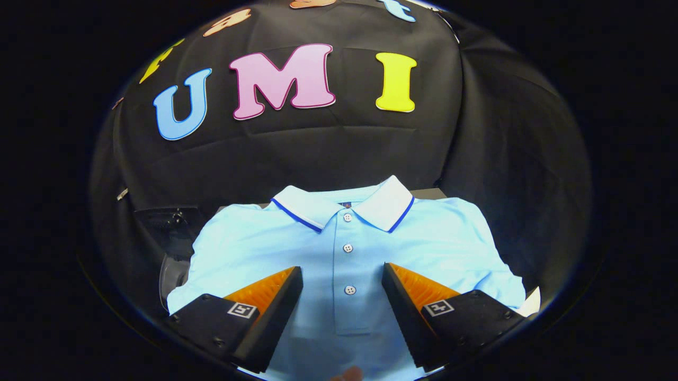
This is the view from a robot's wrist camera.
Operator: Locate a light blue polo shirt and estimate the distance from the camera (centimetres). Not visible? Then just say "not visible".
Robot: (x=339, y=248), 16.7 centimetres
